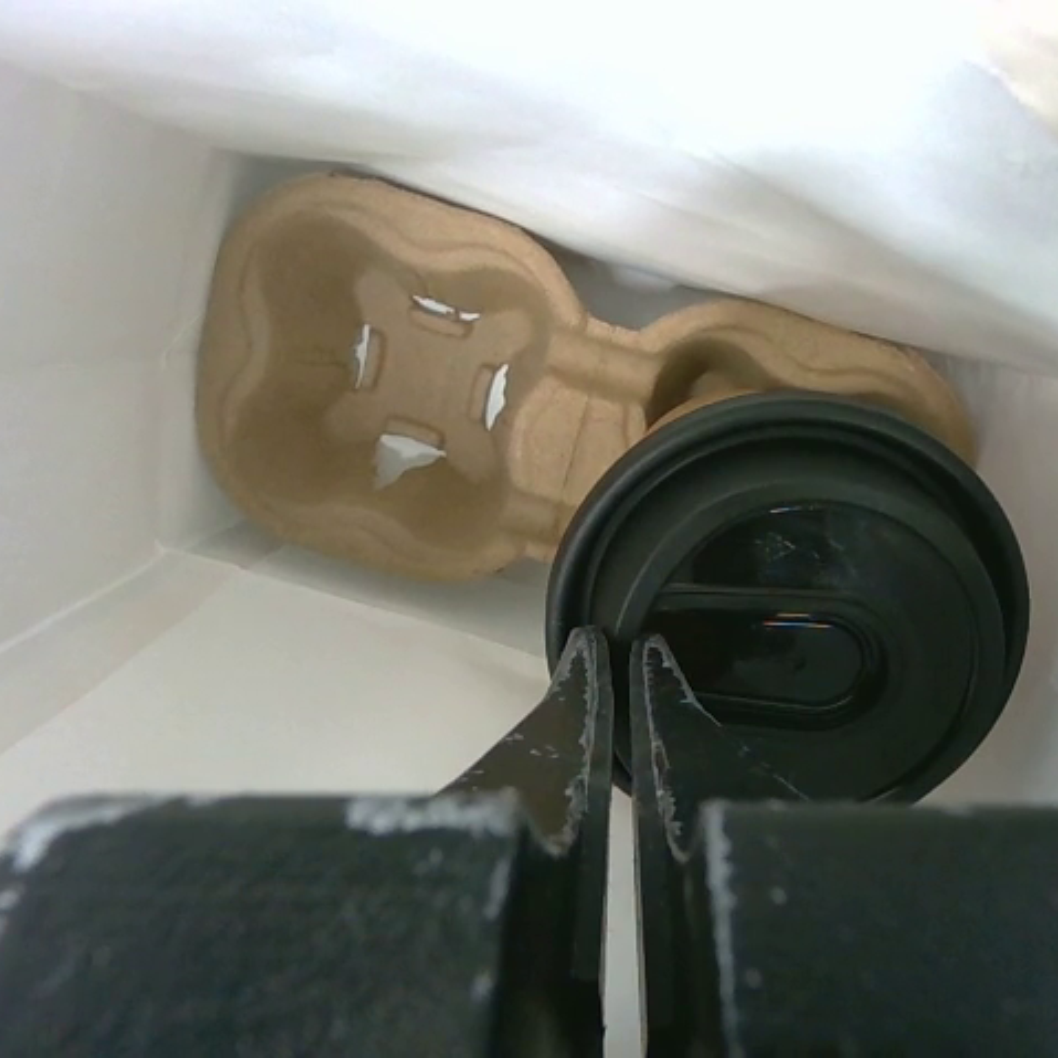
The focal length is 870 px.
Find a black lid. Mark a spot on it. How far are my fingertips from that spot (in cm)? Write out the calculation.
Where the fingertips would meet: pixel (621, 650), depth ≈ 14.9 cm
Black lid: pixel (827, 570), depth ≈ 13.9 cm
Forward = object depth − fingertip depth = 13.9 − 14.9 = -1.0 cm
Right of the fingertips ≈ 3.3 cm
Down from the fingertips ≈ -1.4 cm
Total distance = √(forward² + right² + down²) = √((-1.0)² + 3.3² + (-1.4)²) = 3.7 cm
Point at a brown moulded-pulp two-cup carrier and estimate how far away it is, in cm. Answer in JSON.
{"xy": [414, 400], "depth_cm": 28.2}
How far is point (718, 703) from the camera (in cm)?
14.8
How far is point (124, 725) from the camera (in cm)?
19.9
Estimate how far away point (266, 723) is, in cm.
21.7
